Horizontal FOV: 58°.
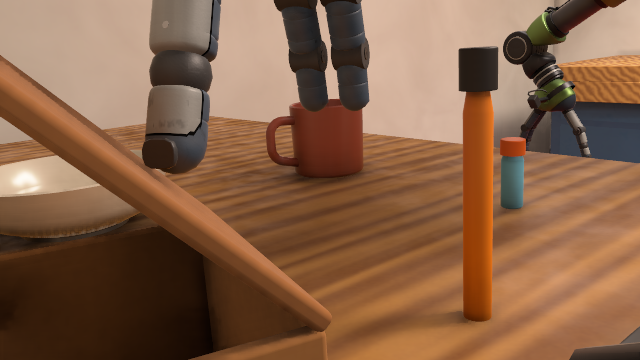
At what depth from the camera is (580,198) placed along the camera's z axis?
0.55 meters

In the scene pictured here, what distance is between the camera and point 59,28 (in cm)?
151.2

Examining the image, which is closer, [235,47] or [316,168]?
[316,168]

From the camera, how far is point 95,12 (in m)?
1.57

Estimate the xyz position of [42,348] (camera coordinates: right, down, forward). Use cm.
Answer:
(-10.8, 6.6, 22.5)

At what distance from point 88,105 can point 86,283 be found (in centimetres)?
148.6

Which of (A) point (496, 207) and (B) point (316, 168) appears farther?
(B) point (316, 168)

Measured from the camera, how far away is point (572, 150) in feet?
7.93

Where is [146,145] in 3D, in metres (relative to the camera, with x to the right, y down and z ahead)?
(-0.049, -0.010, 0.163)

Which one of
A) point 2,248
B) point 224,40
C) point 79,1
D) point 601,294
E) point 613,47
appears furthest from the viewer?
point 613,47

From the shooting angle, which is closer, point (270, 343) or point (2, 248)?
point (270, 343)

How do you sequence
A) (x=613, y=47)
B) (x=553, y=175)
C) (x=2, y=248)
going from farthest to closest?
1. (x=613, y=47)
2. (x=553, y=175)
3. (x=2, y=248)

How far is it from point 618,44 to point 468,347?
3.07m

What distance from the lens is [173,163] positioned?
16.1 cm

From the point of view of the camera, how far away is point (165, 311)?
244 millimetres

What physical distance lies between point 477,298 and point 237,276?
0.23 metres

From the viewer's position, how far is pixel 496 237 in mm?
458

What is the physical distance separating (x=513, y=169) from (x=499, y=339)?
242 millimetres

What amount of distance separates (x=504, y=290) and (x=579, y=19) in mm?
983

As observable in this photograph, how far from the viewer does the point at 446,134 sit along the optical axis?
8.700 feet

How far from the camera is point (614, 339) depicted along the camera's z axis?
300mm

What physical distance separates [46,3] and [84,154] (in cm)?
158.7

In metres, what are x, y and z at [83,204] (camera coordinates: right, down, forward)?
(-0.196, 0.020, 0.478)
